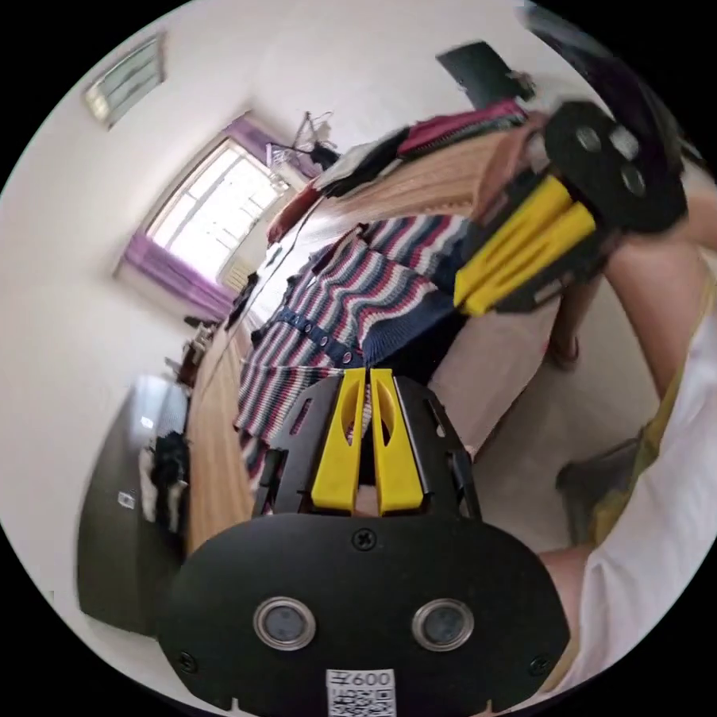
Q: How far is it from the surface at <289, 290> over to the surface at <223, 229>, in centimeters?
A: Roughly 567.7 centimeters in a straight line.
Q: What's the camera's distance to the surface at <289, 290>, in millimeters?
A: Roughly 972 millimeters.
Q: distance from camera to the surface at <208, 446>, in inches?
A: Maybe 37.5 inches.
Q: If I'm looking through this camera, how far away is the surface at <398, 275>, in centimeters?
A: Around 41.4 centimeters.
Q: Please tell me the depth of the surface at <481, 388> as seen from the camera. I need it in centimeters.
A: Maybe 33.2 centimeters.
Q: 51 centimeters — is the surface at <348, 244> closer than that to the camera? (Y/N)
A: N
